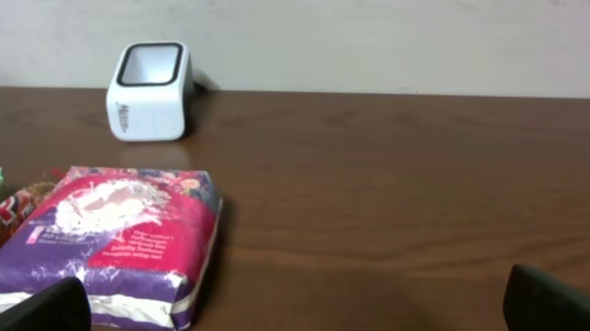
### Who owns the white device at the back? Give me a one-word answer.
Unknown

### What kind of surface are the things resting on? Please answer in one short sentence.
They are resting on a dark brown surface that looks like wood.

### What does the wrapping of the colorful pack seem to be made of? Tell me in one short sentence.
It seems to be made of thin, shiny plastic.

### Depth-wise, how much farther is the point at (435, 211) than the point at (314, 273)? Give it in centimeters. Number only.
5.9

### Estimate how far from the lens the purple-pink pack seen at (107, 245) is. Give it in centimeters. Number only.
26.2

